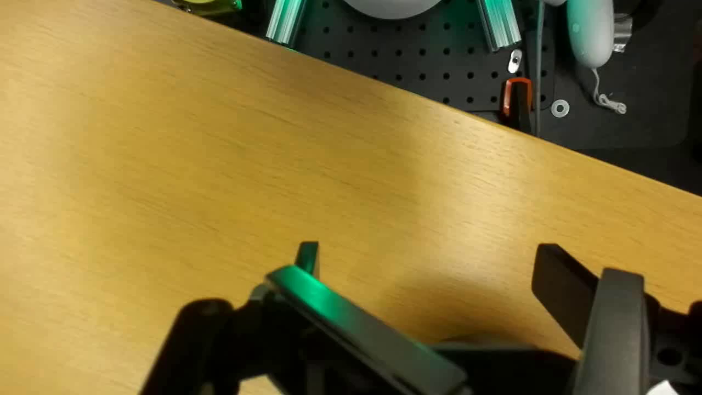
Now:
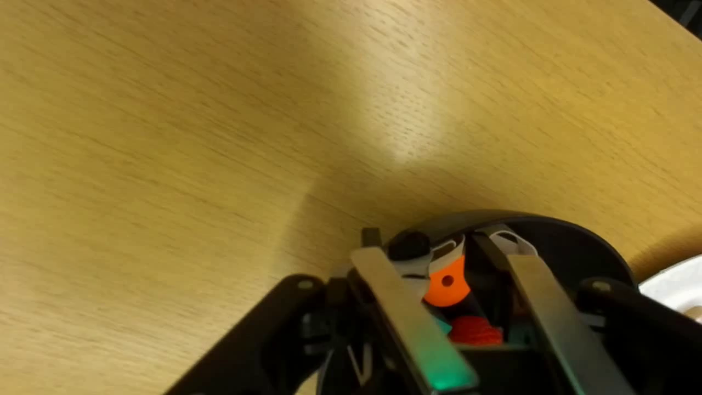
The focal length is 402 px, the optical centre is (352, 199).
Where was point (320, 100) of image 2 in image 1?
[362, 260]
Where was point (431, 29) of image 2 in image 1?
[433, 206]
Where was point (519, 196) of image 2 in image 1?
[524, 314]
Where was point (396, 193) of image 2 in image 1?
[424, 318]
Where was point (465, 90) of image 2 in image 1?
[465, 242]
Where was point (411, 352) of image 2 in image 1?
on the gripper
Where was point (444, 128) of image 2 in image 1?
[453, 269]
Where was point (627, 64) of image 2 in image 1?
[597, 209]
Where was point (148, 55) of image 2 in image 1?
[256, 245]
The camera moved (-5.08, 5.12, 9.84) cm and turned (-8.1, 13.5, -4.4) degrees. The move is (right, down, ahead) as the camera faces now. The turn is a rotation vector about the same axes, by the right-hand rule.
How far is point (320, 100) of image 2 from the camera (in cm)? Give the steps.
Same point in image 1: (362, 260)
Lens distortion: small
With the camera's turn undone = (362, 260) rotated by (8.1, -13.5, 4.4) degrees = (264, 200)
Disparity in y = 200 − 100 = 100 px
Pixels from centre = 200 − 199 = 1 px
Depth = (focal length × move down − pixels from centre × move ahead) ÷ disparity = (402 × 5.12 − 1 × 9.84) ÷ 100 = (2058.24 − 9.84) ÷ 100 = 2048.4 ÷ 100 = 20.5 cm
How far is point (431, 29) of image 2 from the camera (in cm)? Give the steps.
Same point in image 1: (433, 206)
Lens distortion: small
With the camera's turn undone = (433, 206) rotated by (8.1, -13.5, 4.4) degrees = (339, 152)
Disparity in y = 152 − 29 = 123 px
Pixels from centre = 152 − 199 = -47 px
Depth = (focal length × move down − pixels from centre × move ahead) ÷ disparity = (402 × 5.12 − (-47) × 9.84) ÷ 123 = (2058.24 − (-462.48)) ÷ 123 = 2520.72 ÷ 123 = 20.5 cm
